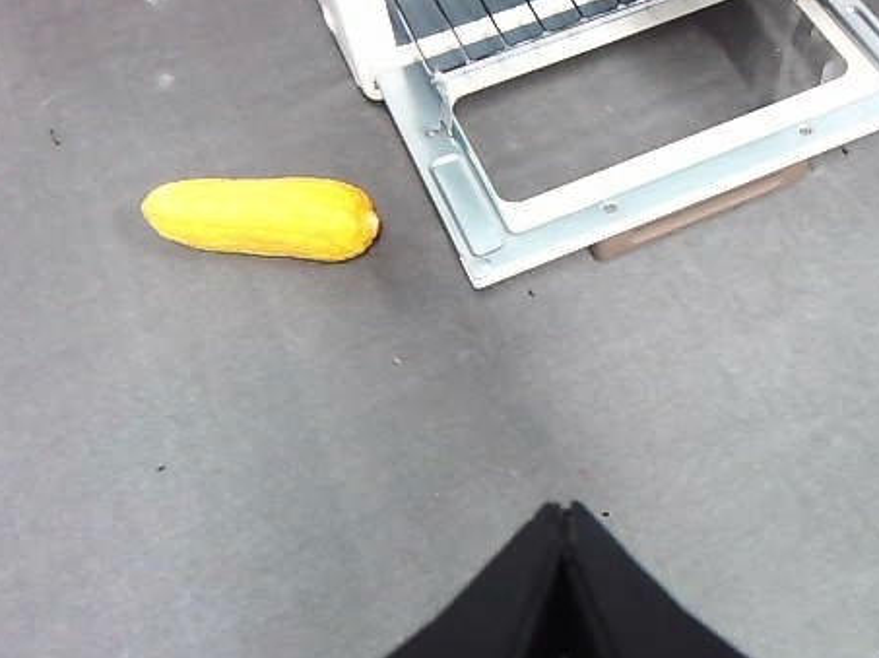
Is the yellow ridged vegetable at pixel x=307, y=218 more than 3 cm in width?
Yes.
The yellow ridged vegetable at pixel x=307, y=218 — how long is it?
Maybe 13.8 cm.
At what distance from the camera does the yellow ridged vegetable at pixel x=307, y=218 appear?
Roughly 48.7 cm.
